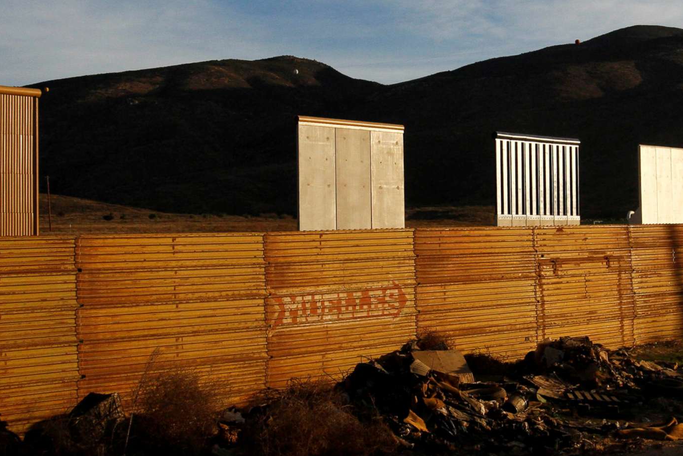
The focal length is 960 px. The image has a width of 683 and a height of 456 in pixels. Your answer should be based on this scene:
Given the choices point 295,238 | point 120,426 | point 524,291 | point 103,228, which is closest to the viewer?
point 120,426

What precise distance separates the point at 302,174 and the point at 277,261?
1685 millimetres

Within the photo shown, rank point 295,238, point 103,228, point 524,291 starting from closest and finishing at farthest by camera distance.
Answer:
point 295,238 < point 524,291 < point 103,228

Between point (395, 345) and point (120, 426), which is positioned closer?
point (120, 426)

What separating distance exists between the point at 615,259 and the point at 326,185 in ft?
18.5

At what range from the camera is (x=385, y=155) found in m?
14.8

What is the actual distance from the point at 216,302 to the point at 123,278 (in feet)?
3.93

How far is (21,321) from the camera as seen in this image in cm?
1040

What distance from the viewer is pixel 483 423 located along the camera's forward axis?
11120 mm

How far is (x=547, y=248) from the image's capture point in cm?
1536

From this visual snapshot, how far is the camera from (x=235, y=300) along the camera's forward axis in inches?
470

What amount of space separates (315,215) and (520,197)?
517 centimetres

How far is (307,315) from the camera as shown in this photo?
1258 cm

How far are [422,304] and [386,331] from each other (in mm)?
744

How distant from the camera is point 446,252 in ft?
46.4

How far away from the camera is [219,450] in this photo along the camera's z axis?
10.3m

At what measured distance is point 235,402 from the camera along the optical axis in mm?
11821

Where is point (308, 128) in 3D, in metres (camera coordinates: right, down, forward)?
(-0.46, -1.41, 13.69)

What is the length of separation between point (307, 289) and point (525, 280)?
4.08 metres

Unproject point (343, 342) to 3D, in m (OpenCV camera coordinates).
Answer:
(0.05, 1.51, 12.93)

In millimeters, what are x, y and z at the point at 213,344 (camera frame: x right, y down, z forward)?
(-1497, 1370, 11722)

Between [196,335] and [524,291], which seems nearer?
[196,335]

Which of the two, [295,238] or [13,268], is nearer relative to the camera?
[13,268]
